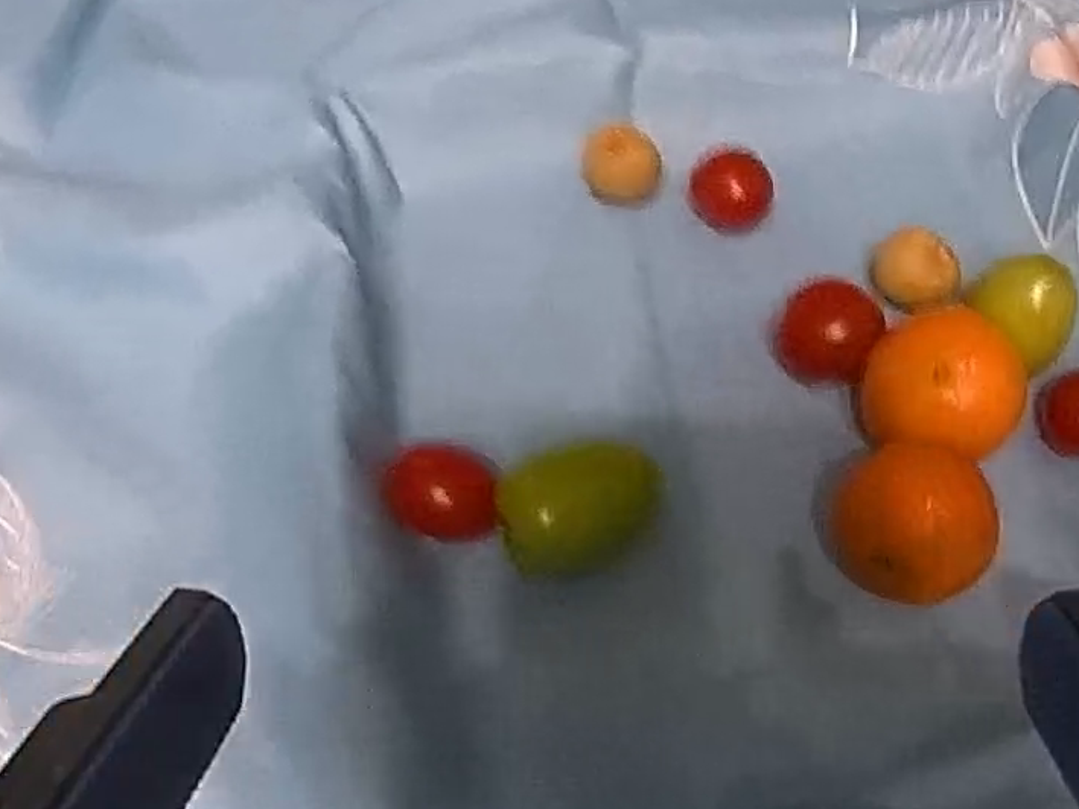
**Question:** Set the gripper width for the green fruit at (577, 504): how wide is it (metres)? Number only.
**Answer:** 0.041

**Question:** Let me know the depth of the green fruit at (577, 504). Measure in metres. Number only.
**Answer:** 0.227

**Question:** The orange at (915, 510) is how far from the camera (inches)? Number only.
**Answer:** 8.7

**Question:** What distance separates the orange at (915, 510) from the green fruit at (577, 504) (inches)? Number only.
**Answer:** 3.3

